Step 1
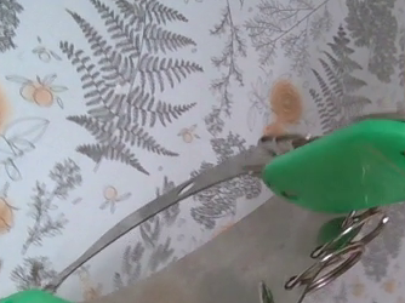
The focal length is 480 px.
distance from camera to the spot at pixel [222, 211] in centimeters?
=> Approx. 35.6 cm
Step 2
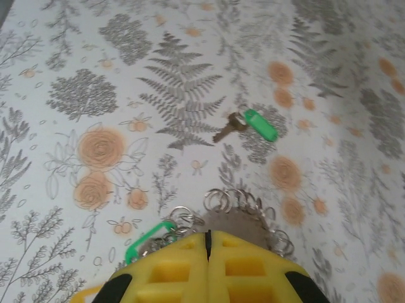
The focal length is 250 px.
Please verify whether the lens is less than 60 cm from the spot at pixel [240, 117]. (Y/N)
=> Y
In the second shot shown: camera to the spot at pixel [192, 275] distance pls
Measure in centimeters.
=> Approx. 6.5 cm
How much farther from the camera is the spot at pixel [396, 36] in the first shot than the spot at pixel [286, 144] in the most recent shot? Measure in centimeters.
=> 27.5 cm
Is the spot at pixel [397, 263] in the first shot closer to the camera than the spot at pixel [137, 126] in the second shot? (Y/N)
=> N
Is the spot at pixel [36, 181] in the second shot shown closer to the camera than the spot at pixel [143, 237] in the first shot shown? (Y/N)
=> Y
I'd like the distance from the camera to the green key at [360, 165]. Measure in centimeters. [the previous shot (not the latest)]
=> Approx. 8.8 cm
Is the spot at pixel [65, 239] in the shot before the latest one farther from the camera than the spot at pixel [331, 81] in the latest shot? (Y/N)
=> N
